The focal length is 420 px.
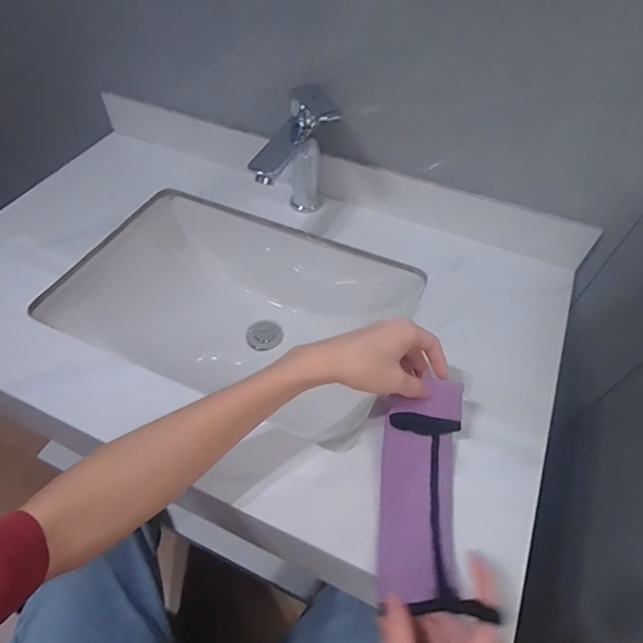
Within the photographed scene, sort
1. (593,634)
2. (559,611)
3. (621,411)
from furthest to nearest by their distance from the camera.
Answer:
1. (621,411)
2. (559,611)
3. (593,634)

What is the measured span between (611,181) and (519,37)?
231 millimetres

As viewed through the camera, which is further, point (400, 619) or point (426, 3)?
point (426, 3)

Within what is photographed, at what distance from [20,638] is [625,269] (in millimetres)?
983

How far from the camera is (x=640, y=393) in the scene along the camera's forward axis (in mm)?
654

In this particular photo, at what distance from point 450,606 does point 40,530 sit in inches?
11.92

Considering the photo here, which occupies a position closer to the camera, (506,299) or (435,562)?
(435,562)

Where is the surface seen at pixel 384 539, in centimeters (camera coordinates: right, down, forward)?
(5.6, 19.9, 36.3)

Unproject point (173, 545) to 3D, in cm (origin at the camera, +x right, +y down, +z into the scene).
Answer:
(-40.4, 61.4, 107.1)

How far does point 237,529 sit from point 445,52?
66.8 centimetres

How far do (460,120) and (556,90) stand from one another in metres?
0.125

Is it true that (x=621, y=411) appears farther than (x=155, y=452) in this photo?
Yes

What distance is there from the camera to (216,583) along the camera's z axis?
1045mm

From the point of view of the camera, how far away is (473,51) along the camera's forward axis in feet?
1.999

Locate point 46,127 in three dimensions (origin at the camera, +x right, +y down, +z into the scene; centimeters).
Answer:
(-40.3, -27.7, 64.7)

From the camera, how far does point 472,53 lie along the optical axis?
61.0cm

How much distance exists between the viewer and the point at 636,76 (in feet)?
1.923

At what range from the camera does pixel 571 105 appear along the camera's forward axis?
2.071ft

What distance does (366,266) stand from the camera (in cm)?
64.8

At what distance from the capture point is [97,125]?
0.751 metres

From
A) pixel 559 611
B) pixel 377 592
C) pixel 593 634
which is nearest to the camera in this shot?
pixel 377 592

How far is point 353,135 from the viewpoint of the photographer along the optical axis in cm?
63.1

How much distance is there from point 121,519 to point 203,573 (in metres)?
0.980
